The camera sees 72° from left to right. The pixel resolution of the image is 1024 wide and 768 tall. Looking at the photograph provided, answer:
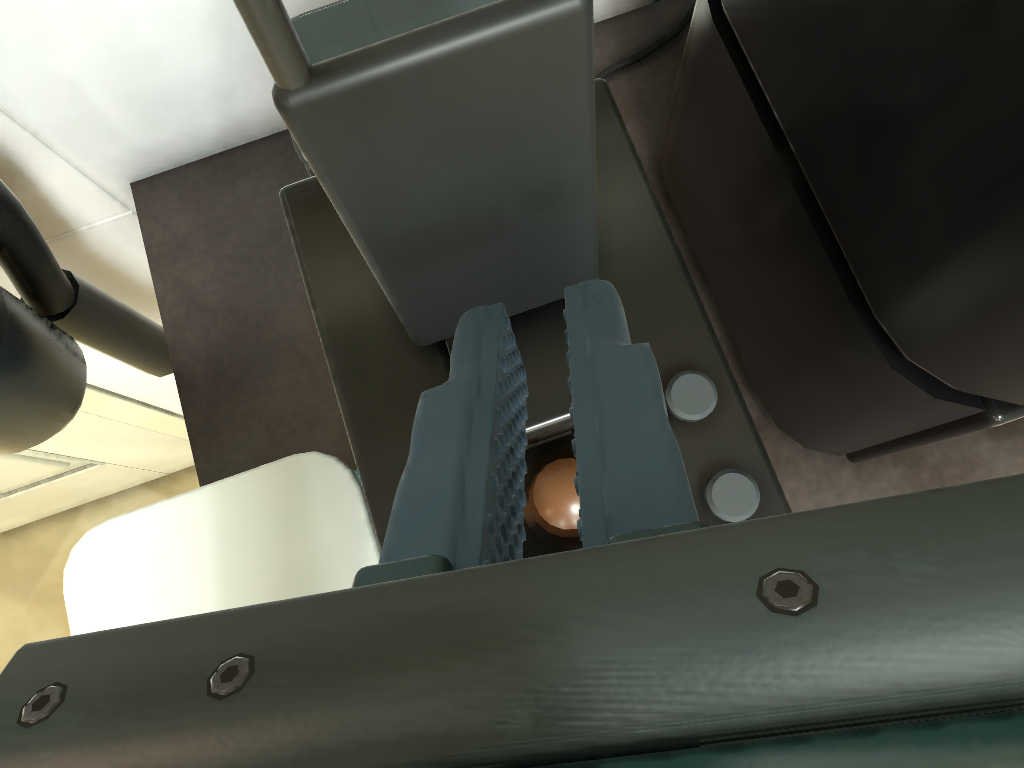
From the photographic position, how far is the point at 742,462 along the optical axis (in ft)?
0.77

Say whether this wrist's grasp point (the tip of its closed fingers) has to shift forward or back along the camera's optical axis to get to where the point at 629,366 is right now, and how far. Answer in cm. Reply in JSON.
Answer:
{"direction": "back", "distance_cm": 3.9}

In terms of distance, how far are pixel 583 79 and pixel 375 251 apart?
69mm

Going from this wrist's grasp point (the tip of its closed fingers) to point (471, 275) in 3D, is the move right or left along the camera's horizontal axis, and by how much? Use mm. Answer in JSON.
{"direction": "left", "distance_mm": 19}

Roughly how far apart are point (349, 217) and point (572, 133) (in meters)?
0.06

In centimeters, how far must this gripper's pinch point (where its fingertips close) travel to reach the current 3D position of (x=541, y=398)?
9.2

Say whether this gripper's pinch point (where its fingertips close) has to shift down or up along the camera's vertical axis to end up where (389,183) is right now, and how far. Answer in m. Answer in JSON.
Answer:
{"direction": "up", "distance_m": 0.036}

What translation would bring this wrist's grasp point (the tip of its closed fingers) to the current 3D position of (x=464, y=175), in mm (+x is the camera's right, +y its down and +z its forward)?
(-19, -40, 19)

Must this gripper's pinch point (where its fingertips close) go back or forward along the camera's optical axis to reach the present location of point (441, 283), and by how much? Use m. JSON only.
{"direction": "forward", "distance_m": 0.057}

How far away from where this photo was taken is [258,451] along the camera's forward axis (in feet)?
1.67

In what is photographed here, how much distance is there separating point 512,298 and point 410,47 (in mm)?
102

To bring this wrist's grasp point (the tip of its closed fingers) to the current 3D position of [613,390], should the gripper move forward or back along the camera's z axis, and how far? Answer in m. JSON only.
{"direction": "back", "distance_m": 0.044}

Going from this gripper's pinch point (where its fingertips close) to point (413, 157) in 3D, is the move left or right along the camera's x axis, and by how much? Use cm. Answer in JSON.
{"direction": "left", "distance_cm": 3.0}

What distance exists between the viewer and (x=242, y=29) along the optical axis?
0.46 meters

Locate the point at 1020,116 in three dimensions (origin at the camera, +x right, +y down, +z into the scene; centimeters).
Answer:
(14.0, -7.4, 19.3)

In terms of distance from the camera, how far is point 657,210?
25.6 centimetres

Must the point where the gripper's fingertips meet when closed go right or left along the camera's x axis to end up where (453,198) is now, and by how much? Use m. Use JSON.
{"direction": "left", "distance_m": 0.022}

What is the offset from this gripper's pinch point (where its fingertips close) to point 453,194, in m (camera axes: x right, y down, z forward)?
(-0.022, -0.037, 0.024)

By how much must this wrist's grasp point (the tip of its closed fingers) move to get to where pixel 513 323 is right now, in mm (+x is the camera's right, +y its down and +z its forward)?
(-7, -11, 98)

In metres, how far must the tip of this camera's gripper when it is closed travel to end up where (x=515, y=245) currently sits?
0.06
